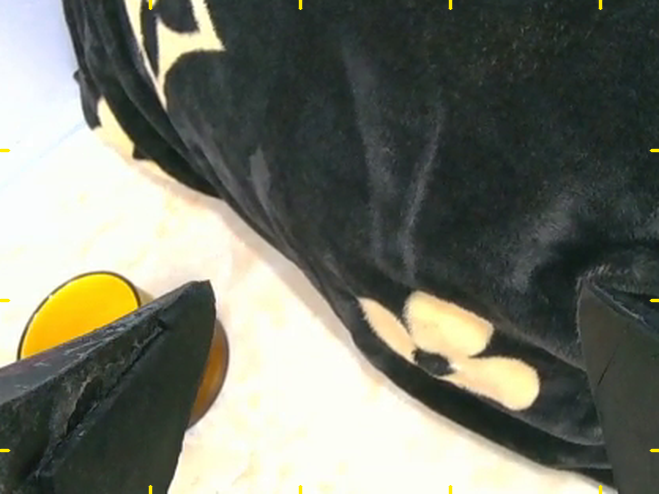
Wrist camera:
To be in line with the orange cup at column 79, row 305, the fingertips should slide 21.4 centimetres left.
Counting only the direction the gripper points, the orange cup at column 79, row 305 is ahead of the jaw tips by 13.4 centimetres.
